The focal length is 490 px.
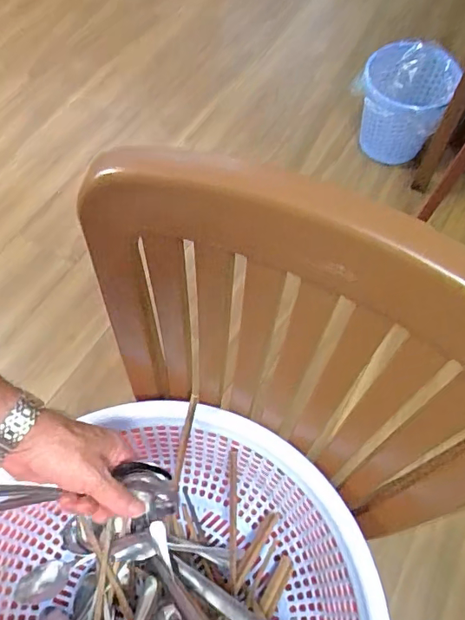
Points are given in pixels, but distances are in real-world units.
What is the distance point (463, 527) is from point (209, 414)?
29.04 inches

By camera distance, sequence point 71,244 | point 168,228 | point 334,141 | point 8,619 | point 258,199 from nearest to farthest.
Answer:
point 258,199 < point 168,228 < point 8,619 < point 71,244 < point 334,141

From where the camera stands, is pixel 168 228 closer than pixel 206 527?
Yes

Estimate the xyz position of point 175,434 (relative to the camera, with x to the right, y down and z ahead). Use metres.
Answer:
(-0.066, 0.144, 0.562)

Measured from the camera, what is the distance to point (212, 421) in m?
0.548

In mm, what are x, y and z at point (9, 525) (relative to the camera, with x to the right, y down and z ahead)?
(-245, 238, 534)

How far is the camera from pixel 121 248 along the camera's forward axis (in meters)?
0.404

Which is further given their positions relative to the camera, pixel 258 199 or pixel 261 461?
pixel 261 461

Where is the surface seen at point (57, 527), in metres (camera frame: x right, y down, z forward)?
(-0.213, 0.265, 0.591)

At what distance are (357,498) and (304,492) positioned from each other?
63mm

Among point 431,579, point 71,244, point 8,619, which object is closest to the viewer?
point 8,619

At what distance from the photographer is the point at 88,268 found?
1.360 meters

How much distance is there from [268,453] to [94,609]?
27.4 centimetres

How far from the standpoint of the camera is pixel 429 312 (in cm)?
31.7

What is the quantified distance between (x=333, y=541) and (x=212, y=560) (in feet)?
0.509

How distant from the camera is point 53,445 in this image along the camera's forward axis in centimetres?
39.3

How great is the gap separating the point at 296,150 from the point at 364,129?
20.80 inches

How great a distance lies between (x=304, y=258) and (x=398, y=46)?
1.330 meters

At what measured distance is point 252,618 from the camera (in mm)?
493

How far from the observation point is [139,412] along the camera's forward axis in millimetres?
541

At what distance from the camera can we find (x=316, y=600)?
0.559 metres

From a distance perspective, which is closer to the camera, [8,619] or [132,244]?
[132,244]

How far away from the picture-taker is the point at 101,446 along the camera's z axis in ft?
1.377
